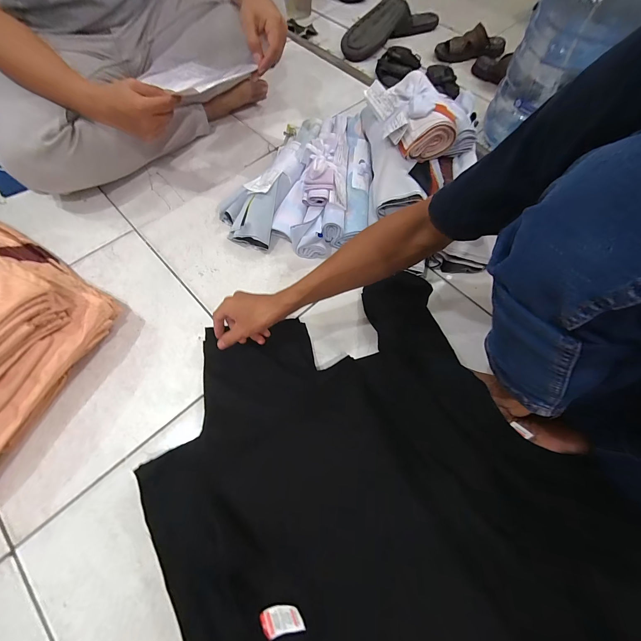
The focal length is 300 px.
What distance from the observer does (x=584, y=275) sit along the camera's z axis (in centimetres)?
17.1

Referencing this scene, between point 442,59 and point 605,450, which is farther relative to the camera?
point 442,59

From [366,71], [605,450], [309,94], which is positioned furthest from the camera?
[366,71]

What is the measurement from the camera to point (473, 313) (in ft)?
1.922

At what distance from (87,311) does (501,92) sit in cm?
117.0

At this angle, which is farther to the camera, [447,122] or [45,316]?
[447,122]

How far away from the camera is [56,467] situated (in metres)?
0.453

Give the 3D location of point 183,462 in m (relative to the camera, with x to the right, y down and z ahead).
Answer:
(-0.201, 0.209, 0.434)

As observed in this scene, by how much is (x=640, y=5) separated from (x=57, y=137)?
117.6 centimetres

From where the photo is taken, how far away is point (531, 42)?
0.758 metres

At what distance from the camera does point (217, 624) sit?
345 millimetres

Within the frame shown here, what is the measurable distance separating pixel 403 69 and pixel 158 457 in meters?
1.439

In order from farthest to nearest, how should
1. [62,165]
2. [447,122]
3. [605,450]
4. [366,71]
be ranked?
[366,71] → [62,165] → [447,122] → [605,450]

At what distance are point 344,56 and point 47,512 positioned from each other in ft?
5.136

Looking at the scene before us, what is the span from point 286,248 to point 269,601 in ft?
1.884

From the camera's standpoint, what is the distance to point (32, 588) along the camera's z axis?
39.1 centimetres

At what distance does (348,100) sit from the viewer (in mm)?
961

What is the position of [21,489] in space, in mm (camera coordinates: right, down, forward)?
(-443, 250, 439)

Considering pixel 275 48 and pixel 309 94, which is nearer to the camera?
pixel 275 48

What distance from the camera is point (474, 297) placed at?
607 mm

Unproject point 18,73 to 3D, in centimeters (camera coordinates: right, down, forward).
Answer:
(-54.2, -44.3, 53.1)

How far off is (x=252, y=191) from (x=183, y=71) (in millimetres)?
302

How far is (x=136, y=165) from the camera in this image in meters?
0.722
